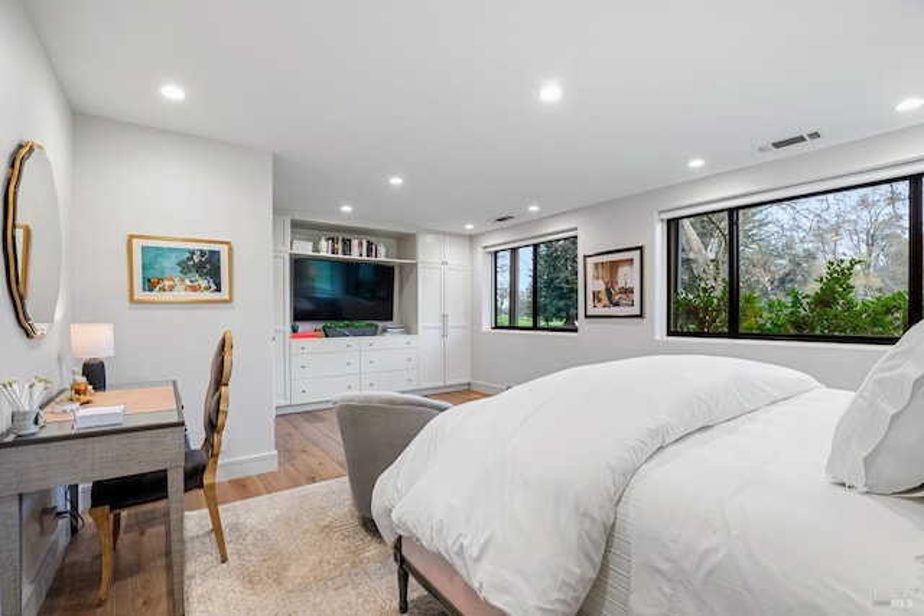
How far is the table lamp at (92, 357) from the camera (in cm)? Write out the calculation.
Edges: (95, 323), (95, 390)
Physical size ≈ 36.3 cm
Size in pixels = 390 - 323 = 67 px
Focal length ≈ 430 px
Depth = focal length * physical size / size in pixels = 430 * 36.3 / 67 = 233.0 cm
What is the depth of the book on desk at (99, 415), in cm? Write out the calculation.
Edges: (73, 419), (125, 414)
Physical size ≈ 19.2 cm
Size in pixels = sqrt((125 - 73)^2 + (419 - 414)^2) = 52 px
Depth = focal length * physical size / size in pixels = 430 * 19.2 / 52 = 158.8 cm
